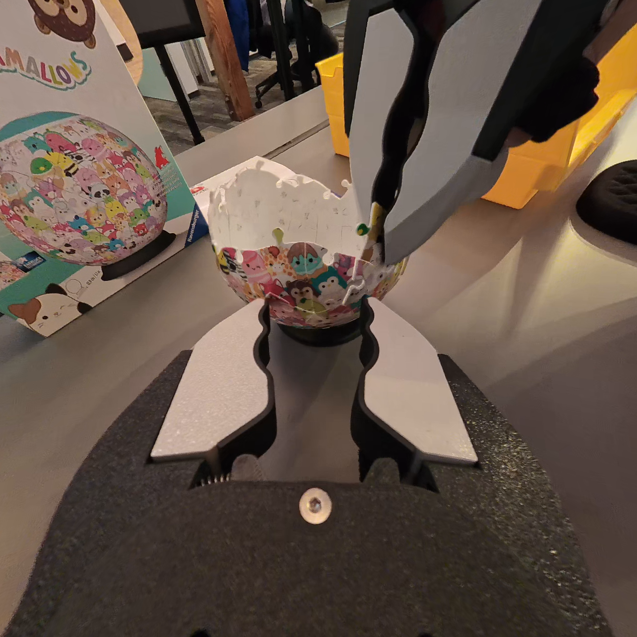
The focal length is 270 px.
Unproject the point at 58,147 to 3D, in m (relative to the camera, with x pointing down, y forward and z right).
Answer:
(-0.126, 0.198, -0.193)

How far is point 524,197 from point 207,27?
10.032 feet

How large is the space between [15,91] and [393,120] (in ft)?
0.798

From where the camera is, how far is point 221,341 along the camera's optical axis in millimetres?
96

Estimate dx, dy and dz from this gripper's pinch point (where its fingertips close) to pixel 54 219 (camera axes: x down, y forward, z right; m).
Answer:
(-0.072, 0.072, -0.212)

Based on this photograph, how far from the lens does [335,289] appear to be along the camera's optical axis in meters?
0.134

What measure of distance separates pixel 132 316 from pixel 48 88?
17.0cm

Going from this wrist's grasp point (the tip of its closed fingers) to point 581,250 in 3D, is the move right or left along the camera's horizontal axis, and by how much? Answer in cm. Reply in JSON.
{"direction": "right", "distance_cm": 23.2}

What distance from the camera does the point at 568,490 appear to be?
0.140 m

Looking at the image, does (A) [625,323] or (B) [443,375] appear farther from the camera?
(A) [625,323]

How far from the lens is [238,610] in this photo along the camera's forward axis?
3.8cm

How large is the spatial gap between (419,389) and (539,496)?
32mm

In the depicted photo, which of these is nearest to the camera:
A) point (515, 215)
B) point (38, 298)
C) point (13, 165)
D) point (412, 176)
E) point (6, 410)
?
point (412, 176)

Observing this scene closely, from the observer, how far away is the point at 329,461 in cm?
16.2

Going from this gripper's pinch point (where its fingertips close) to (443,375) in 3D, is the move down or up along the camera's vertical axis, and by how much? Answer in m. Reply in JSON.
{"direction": "down", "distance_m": 0.026}

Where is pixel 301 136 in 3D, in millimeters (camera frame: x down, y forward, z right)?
(-315, 461, -29)

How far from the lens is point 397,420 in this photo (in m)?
0.070

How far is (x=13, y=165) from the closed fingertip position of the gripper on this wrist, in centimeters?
23.7

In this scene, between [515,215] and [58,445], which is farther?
[515,215]

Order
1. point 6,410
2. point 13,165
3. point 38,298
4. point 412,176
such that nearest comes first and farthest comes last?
point 412,176
point 13,165
point 6,410
point 38,298

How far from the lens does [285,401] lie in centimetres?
18.8

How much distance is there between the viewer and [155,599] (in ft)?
0.128

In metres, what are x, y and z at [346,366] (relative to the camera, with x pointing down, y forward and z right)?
(0.035, 0.198, 0.021)

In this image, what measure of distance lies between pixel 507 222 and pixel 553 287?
8.8 centimetres

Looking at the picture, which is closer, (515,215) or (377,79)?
(377,79)

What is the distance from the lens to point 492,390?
0.175m

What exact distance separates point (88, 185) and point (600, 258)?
43.4 centimetres
